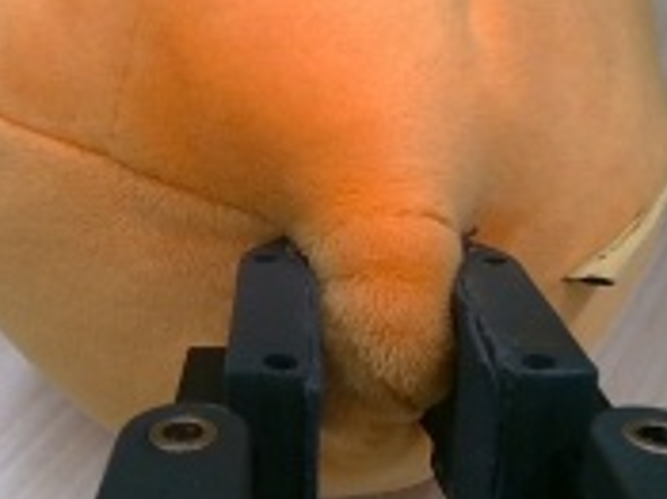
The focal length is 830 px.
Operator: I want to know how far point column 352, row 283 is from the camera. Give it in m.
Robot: 0.092
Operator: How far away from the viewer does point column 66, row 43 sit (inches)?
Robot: 4.4
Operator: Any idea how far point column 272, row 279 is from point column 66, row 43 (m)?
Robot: 0.048
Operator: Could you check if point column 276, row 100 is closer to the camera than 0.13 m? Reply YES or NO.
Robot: YES.
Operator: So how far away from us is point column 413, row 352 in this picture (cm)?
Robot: 9.1
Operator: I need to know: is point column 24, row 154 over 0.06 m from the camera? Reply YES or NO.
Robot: YES.
